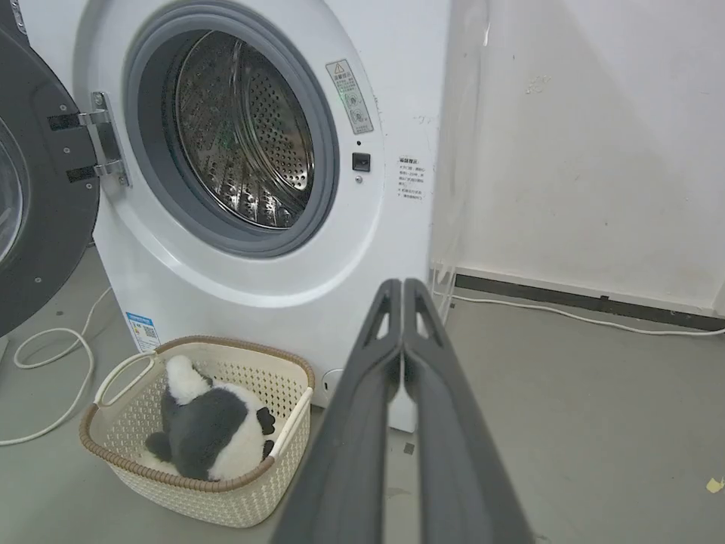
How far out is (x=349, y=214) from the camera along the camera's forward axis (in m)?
0.495

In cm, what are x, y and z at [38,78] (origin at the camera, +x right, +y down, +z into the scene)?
(-41.7, -24.8, 48.8)

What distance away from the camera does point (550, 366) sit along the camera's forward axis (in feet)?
2.611

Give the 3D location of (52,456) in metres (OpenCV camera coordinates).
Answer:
(-0.530, 0.316, 0.656)

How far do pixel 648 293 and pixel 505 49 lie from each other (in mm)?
690

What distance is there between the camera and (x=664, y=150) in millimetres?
729

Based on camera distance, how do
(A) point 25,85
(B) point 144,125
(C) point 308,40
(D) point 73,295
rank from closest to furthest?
(C) point 308,40 < (A) point 25,85 < (B) point 144,125 < (D) point 73,295

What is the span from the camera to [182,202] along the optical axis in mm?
615

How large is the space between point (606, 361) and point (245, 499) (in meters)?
0.777

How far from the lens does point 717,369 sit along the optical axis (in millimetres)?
750

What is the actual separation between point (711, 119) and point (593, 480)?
74.2cm

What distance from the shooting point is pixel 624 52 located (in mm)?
681

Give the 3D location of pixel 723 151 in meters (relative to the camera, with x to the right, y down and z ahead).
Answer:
(0.753, -0.253, 0.689)

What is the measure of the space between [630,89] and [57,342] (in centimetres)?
140.2

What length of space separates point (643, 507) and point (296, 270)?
0.654 m

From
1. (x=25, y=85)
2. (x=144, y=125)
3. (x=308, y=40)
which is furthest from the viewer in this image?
(x=144, y=125)

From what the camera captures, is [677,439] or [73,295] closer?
[677,439]

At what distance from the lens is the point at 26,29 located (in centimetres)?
53.0

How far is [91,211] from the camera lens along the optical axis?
58.9 cm

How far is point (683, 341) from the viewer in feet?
2.753

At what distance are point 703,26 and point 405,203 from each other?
727mm

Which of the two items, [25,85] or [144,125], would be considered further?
[144,125]

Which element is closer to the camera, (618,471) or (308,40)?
(308,40)
